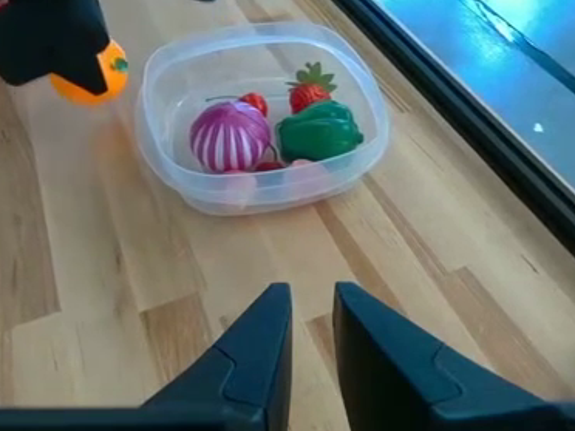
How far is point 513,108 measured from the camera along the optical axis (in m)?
1.84

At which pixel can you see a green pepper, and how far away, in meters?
[319,130], 0.347 meters

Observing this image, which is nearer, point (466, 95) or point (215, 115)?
point (215, 115)

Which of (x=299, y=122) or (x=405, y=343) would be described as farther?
(x=299, y=122)

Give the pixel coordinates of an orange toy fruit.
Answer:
(116, 74)

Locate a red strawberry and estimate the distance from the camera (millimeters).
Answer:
(308, 87), 384 millimeters

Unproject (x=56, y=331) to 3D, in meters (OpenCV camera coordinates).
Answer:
(-0.137, 0.069, 0.294)

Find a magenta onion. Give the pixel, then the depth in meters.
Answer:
(227, 136), 0.347 meters

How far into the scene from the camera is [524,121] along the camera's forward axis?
1.80 metres

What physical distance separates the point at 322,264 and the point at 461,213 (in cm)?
10.8

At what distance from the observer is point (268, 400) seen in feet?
0.20

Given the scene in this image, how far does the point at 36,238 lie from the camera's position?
0.34m

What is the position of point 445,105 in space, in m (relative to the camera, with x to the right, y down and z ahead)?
(0.129, -0.089, 0.415)

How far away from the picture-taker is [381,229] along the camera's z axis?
34.6 cm

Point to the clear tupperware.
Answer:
(261, 116)

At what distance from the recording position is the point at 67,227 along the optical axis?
341mm

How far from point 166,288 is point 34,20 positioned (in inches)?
6.82

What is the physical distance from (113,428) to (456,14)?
2.50m

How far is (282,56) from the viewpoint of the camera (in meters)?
0.44

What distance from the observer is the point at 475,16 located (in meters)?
2.24

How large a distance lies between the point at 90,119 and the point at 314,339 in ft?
0.85

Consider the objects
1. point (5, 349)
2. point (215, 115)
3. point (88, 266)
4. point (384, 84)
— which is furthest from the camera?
point (384, 84)
